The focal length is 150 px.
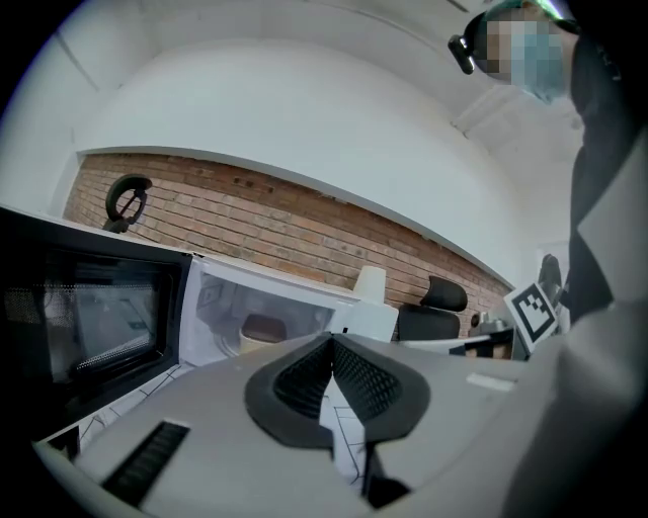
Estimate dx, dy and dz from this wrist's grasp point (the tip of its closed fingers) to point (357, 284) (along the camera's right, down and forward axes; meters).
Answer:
(0.138, 0.068, 0.577)

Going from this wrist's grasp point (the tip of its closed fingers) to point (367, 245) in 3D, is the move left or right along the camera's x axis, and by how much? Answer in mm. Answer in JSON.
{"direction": "right", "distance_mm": 214}

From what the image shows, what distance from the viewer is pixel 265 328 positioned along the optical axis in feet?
1.183

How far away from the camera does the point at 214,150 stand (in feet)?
1.753

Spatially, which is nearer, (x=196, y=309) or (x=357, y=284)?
(x=196, y=309)

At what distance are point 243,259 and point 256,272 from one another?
0.485m

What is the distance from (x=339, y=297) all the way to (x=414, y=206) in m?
0.721

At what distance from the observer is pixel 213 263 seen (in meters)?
0.250

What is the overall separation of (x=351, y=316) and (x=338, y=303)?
0.041 m

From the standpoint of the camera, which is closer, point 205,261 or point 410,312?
point 205,261

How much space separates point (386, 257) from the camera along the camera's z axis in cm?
83.2

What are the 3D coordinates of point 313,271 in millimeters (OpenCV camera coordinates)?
(-62, 64, 739)

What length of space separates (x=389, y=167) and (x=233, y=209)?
2.755ft

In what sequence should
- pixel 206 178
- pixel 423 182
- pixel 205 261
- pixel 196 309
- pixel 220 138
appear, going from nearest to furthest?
pixel 205 261 → pixel 196 309 → pixel 220 138 → pixel 206 178 → pixel 423 182

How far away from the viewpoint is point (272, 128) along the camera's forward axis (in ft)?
1.960

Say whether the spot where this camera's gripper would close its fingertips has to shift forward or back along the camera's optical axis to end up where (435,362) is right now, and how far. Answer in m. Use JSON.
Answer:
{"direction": "back", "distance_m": 0.054}

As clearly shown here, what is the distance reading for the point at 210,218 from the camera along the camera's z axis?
0.650 metres

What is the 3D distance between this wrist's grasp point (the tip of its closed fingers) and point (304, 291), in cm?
18.0

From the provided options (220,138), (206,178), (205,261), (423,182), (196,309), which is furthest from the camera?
(423,182)

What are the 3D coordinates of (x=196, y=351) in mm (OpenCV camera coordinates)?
(-272, 196, 235)

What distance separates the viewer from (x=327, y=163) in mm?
643

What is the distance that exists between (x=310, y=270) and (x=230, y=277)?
492mm

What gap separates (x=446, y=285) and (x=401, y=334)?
369 mm

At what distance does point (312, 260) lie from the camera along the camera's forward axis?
74.2cm

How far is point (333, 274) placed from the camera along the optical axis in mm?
759

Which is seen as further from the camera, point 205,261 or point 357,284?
point 357,284

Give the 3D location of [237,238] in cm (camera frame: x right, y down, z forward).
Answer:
(-42.8, -9.8, 67.4)
